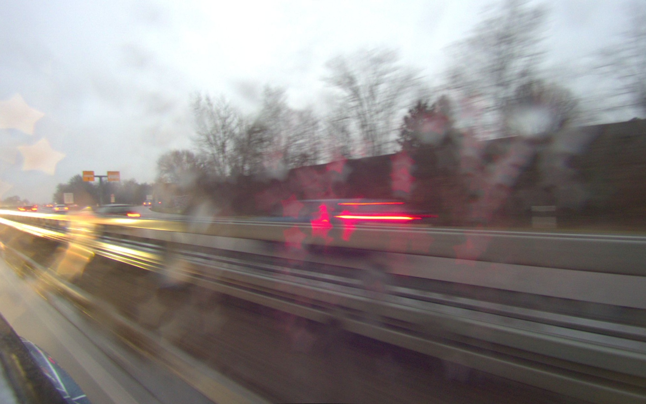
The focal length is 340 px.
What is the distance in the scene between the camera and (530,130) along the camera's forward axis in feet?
56.4

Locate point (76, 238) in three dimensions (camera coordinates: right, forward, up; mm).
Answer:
(-6495, 9016, -970)

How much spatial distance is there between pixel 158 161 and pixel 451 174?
62.8 meters

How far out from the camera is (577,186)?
18.1 m

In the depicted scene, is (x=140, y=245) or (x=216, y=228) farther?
(x=140, y=245)

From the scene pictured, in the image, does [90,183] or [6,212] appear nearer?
[6,212]

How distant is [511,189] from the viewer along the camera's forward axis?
19.1 meters

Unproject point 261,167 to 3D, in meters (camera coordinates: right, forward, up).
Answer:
(-6.31, 37.83, 3.68)

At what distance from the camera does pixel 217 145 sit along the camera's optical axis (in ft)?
133

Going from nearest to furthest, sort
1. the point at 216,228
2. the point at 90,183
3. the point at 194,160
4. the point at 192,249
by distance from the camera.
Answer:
the point at 216,228 → the point at 192,249 → the point at 90,183 → the point at 194,160

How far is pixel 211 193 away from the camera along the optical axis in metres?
44.3

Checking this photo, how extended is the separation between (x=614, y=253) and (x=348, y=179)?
1077 inches

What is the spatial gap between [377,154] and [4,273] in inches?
908

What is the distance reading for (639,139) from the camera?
16466mm

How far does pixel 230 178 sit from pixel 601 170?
3620 cm

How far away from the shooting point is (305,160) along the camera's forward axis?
3435 centimetres

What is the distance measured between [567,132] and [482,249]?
1830 centimetres

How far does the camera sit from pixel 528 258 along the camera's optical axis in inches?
82.0

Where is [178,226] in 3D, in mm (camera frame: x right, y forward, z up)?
(-2164, 5219, -389)

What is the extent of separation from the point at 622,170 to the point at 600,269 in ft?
66.3

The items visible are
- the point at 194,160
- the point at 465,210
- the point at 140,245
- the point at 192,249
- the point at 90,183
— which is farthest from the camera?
the point at 194,160

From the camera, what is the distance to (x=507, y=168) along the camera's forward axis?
18.9 meters

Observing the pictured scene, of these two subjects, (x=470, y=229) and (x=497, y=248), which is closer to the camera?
(x=497, y=248)
